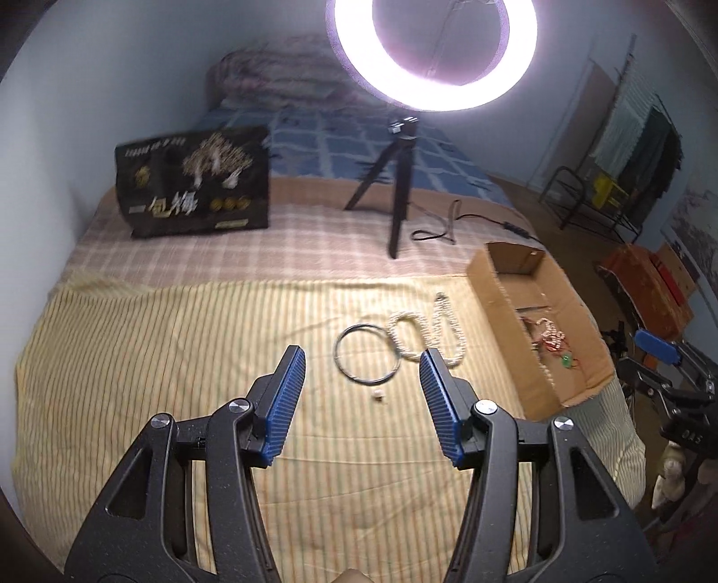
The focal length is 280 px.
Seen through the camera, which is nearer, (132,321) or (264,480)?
(264,480)

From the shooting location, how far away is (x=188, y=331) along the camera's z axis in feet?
0.83

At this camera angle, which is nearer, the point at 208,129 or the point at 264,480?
the point at 264,480

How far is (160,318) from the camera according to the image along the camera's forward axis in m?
0.25

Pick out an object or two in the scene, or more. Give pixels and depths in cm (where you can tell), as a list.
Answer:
- tiny bead (378, 396): 25.8 cm
- long cream bead necklace (426, 334)
- black printed bag (193, 182): 30.6 cm
- dark thin bangle (367, 353)

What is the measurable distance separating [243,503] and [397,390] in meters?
0.24

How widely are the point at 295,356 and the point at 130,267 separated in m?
0.34

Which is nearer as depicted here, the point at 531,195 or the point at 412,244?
the point at 412,244

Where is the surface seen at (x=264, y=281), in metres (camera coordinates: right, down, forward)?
(-0.115, -0.002, 0.320)

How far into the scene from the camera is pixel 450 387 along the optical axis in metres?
0.09

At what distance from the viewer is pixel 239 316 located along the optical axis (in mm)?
283

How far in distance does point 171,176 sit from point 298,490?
0.39 m

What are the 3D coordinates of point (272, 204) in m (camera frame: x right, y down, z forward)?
(-0.146, -0.131, 0.432)

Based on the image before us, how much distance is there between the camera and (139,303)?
252mm

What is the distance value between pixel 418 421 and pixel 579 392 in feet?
0.89

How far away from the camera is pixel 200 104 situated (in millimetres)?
710

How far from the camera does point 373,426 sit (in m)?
0.24

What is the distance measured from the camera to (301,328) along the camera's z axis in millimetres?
293
